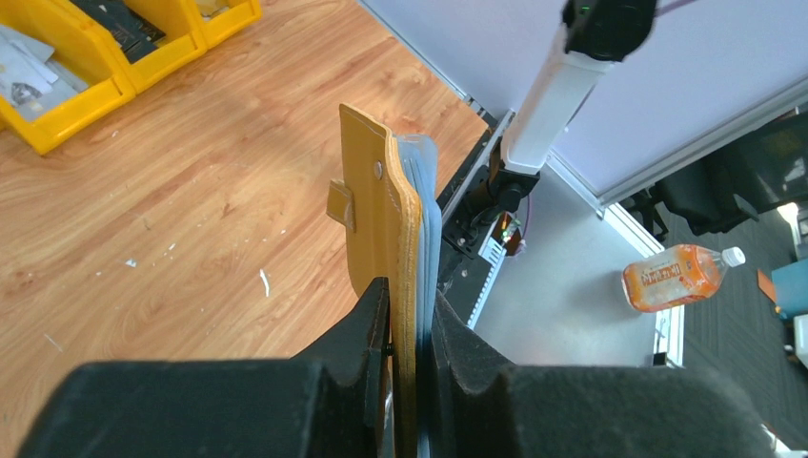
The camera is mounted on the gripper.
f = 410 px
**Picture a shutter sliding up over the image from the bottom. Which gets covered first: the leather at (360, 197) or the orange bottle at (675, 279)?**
the orange bottle

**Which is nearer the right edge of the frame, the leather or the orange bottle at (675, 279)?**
the orange bottle

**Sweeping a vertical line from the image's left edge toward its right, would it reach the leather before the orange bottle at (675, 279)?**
yes

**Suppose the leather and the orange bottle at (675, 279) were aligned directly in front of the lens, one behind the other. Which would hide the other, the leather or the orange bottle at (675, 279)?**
the leather

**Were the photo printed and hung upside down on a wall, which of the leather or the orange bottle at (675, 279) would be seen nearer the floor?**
the leather

